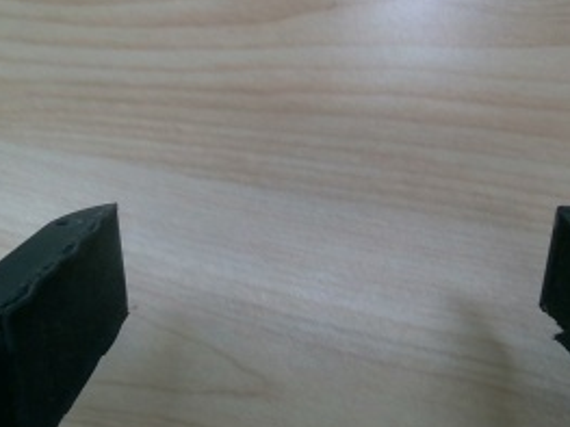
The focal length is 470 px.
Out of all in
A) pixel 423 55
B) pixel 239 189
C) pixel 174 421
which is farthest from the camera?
pixel 423 55

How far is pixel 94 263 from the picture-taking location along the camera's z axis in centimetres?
7.9

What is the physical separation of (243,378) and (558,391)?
71 millimetres

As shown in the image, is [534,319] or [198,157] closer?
[534,319]

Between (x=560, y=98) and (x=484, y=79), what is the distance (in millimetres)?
24

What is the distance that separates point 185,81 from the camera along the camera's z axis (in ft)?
0.489

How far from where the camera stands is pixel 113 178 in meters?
0.133

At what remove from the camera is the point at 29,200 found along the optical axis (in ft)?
0.429

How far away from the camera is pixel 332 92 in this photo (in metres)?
0.146

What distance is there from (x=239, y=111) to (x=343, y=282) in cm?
6.2

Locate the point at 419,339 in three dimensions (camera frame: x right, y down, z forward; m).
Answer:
(0.032, 0.030, 0.112)

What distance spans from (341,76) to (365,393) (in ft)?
0.309

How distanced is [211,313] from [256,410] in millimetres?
25

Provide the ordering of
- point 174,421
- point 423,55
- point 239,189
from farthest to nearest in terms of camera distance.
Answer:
1. point 423,55
2. point 239,189
3. point 174,421

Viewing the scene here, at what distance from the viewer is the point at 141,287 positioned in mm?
119

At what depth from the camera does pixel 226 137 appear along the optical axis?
13.9 centimetres

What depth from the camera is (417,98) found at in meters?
0.145

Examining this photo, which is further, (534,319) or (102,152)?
(102,152)

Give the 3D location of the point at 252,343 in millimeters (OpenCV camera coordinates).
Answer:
(-8, 31, 113)

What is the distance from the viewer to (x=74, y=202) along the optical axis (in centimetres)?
13.0

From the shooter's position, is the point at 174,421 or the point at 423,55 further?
the point at 423,55

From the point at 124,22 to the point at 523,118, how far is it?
13.5 cm

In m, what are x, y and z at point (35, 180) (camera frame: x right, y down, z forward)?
(-0.070, -0.009, 0.134)
